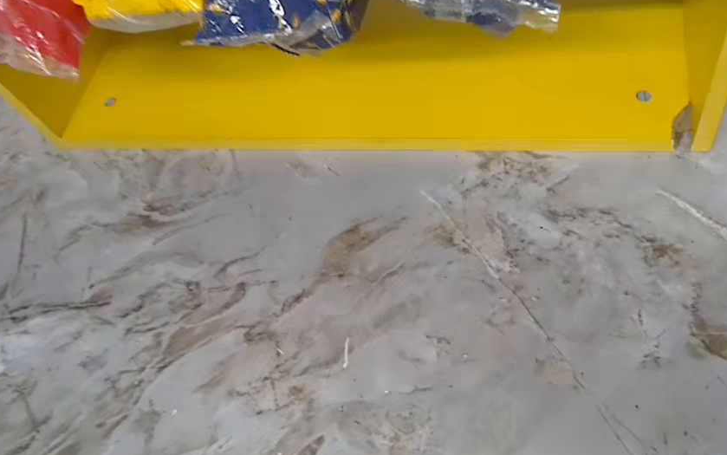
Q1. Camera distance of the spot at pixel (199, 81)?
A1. 0.506 m.

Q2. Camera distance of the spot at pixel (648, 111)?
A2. 0.370 m.

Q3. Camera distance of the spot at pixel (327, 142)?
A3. 0.443 m.

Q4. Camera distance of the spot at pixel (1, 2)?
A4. 0.316 m.

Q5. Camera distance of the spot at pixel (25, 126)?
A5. 0.552 m.

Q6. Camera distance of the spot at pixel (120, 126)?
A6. 0.504 m.

